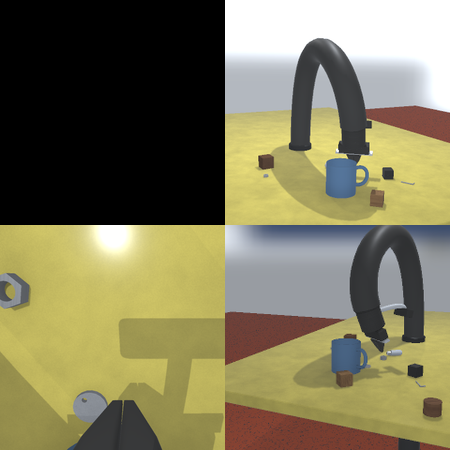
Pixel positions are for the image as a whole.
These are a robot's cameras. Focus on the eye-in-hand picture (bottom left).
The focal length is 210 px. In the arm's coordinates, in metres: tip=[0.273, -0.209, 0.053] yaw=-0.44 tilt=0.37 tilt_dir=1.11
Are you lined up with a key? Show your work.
Key: pixel (89, 405)
Spot straight below the gripper: (128, 365)
Gap right in the image: about -0.030 m
Gap up in the image: about -0.031 m
Image right, in the arm's axes = (cos(yaw), sin(yaw)) = (cos(-0.44), sin(-0.44)) = (0.905, -0.426)
Image up, in the arm's axes = (-sin(yaw), cos(yaw)) = (0.426, 0.905)
Move = gap right * image right + gap up * image up = -0.030 * (0.905, -0.426) + (-0.031) * (0.426, 0.905) = (-0.040, -0.015) m
Target = tip + move = (0.273, -0.209) + (-0.040, -0.015) = (0.233, -0.224) m
Length of the move = sqrt((-0.040)^2 + (-0.015)^2) = 0.043 m
Lined up (within 0.02 m)? 0.043 >= 0.02, so no
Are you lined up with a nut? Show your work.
Nut: pixel (18, 286)
Spot straight below the gripper: (128, 365)
Gap right in the image: about -0.066 m
Gap up in the image: about 0.056 m
Image right, in the arm's axes = (cos(yaw), sin(yaw)) = (cos(-0.44), sin(-0.44)) = (0.905, -0.426)
Image up, in the arm's axes = (-sin(yaw), cos(yaw)) = (0.426, 0.905)
Move = gap right * image right + gap up * image up = -0.066 * (0.905, -0.426) + 0.056 * (0.426, 0.905) = (-0.036, 0.079) m
Target = tip + move = (0.273, -0.209) + (-0.036, 0.079) = (0.237, -0.130) m
Length of the move = sqrt((-0.036)^2 + 0.079^2) = 0.087 m
Lined up (within 0.02 m)? 0.087 >= 0.02, so no
